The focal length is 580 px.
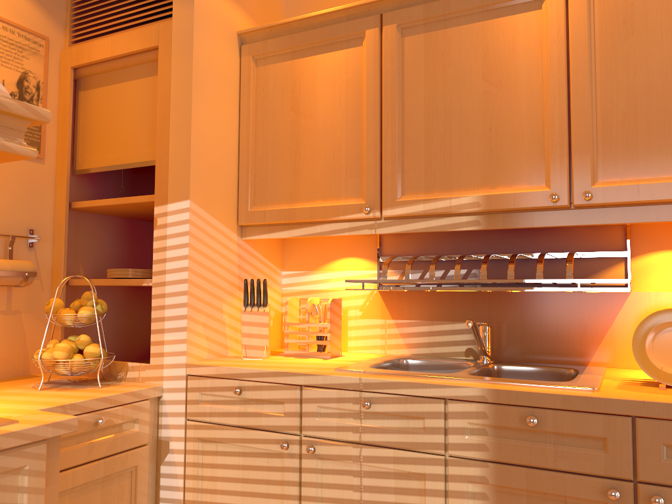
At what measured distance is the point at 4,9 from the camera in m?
2.16

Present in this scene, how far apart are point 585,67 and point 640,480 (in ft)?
3.69

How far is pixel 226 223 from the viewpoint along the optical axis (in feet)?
7.18

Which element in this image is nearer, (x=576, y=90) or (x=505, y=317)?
(x=576, y=90)

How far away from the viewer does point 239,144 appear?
88.9 inches

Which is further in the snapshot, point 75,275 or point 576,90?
point 75,275

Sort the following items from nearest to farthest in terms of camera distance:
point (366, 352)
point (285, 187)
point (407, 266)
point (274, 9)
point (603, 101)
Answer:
point (603, 101)
point (407, 266)
point (285, 187)
point (366, 352)
point (274, 9)

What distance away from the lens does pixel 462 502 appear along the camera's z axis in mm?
1520

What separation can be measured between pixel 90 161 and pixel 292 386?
128 centimetres

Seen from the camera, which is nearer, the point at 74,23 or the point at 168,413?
the point at 168,413

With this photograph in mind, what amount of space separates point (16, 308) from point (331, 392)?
50.6 inches

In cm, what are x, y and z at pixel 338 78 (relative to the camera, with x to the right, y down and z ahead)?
(1, -62, 209)

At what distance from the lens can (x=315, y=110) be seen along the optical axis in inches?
83.6

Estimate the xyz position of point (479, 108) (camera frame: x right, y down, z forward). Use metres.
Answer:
(0.46, -0.46, 1.85)

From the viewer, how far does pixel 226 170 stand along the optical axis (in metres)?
2.19

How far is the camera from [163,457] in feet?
6.54

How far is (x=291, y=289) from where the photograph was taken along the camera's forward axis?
2497 millimetres

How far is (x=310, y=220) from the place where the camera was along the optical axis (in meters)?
2.10

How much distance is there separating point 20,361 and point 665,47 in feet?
7.83

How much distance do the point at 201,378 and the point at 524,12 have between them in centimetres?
156

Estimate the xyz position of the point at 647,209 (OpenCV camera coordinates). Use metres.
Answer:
(0.87, -0.12, 1.63)

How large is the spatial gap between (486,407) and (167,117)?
145cm

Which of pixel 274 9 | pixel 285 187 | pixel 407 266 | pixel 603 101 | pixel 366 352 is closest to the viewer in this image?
pixel 603 101
